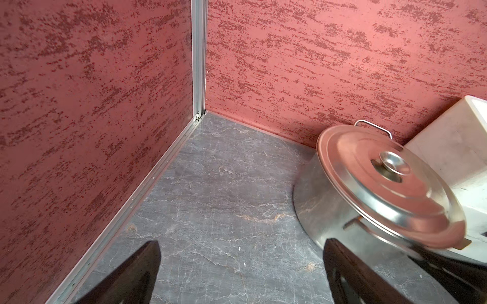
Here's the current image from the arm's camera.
- Along the gripper's pointing direction, would the pot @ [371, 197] lie beyond a 0.21 meters advance?
- No.
- Quick one: is the pot leftward of the tool tip?
- No.
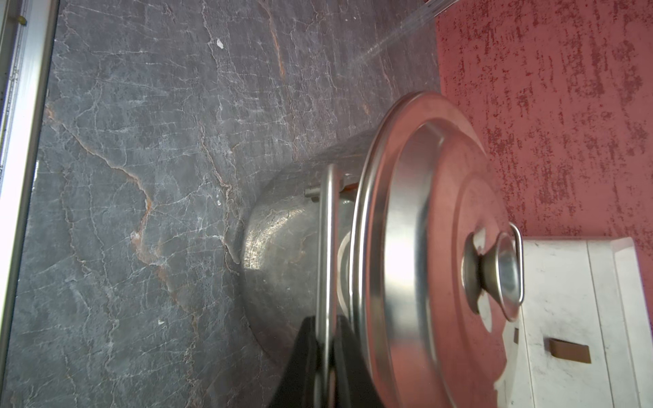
- Along the gripper's pointing direction, would the steel lid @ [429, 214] lie beyond a 0.028 meters advance?
- Yes.
- Quick one: is the steel lid leftward of the tool tip?
- No.
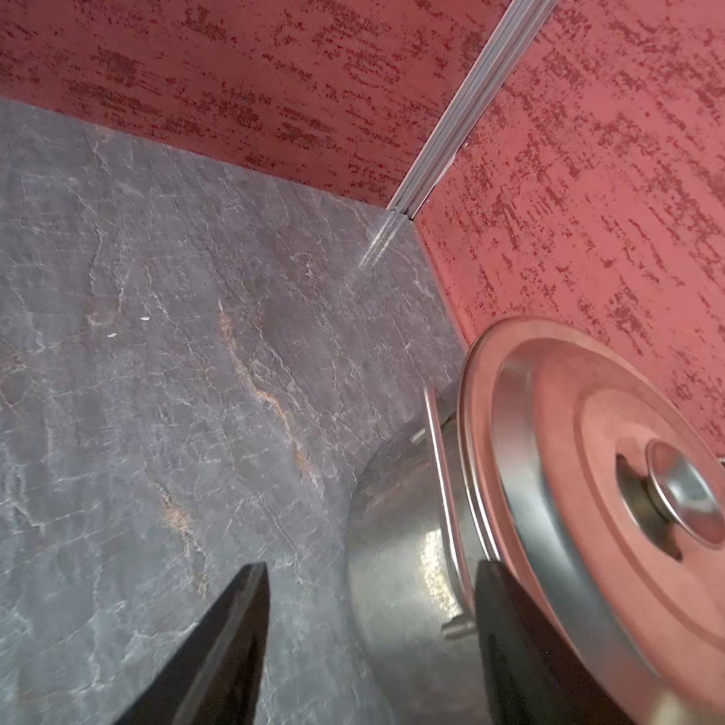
- Along the gripper's pointing direction, would the steel lid lie beyond a 0.2 meters advance?
- No.
- Quick one: is the steel lid leftward of the tool tip?
- No.
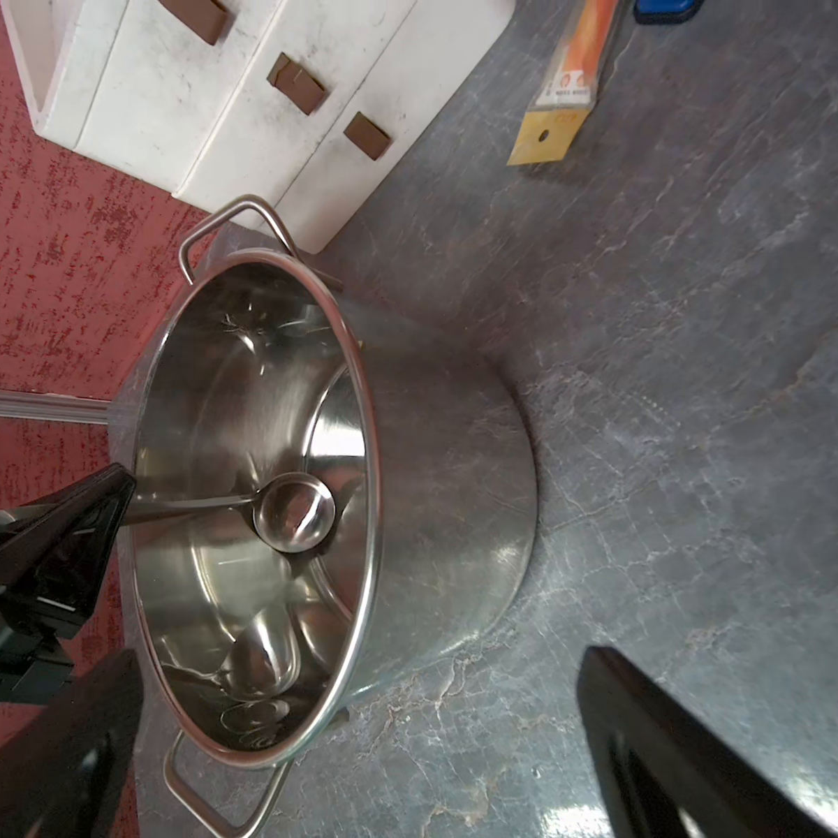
- Along the gripper's pointing direction, would the pot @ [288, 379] lie beyond a 0.2 meters advance?
- Yes.
- Quick one: is the pot leftward of the tool tip?
- Yes.
